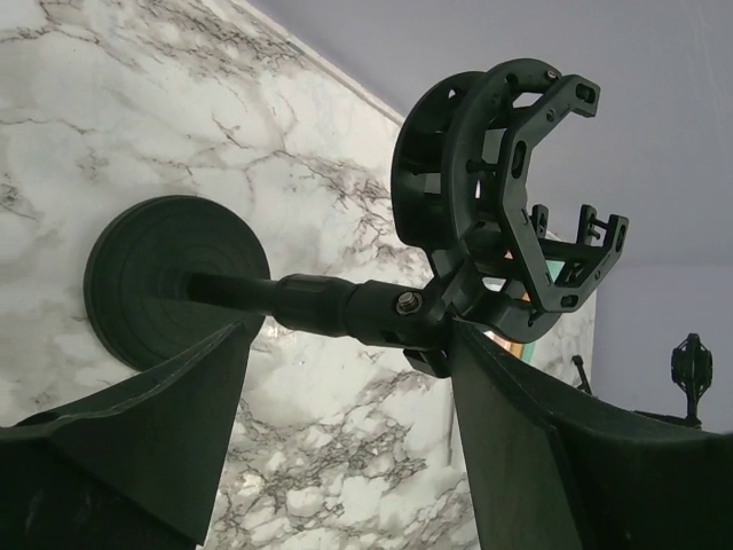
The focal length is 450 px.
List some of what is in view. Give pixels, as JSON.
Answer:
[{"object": "empty ring-headed stand", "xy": [345, 307]}]

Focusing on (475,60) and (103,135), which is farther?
(475,60)

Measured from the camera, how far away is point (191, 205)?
0.264m

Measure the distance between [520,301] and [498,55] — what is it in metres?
0.252

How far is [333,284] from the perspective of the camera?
0.182m

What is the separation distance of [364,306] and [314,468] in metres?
0.240

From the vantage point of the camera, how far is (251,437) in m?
0.312

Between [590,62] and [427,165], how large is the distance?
0.257m

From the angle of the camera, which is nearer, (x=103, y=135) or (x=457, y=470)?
(x=103, y=135)

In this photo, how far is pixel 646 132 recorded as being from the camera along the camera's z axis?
1.342ft

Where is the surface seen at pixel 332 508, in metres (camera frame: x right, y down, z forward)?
(-0.031, 0.189, 0.370)

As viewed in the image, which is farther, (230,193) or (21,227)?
(230,193)

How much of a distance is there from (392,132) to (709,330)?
74.8 cm

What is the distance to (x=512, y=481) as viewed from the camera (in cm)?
8.2

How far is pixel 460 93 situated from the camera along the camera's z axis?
0.159 meters

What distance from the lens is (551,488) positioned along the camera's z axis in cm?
6.5

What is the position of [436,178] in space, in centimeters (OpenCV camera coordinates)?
(2.3, -3.5, 15.5)

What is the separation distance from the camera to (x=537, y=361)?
68.6 cm
